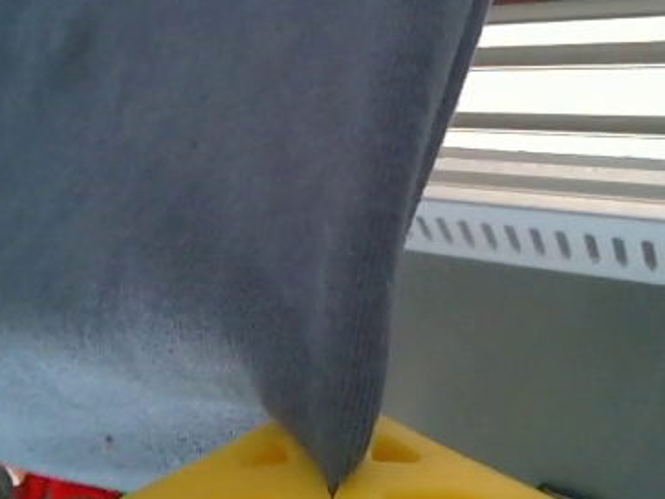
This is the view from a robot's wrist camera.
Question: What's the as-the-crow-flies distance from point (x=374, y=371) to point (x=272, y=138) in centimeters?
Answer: 4.4 cm

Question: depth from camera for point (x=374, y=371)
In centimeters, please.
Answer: 8.1 cm

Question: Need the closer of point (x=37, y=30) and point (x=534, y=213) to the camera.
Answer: point (x=37, y=30)

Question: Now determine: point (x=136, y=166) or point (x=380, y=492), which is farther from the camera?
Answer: point (x=136, y=166)

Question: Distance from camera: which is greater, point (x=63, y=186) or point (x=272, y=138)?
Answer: point (x=63, y=186)

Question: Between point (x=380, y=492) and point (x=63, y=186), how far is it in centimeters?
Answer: 9.2 cm

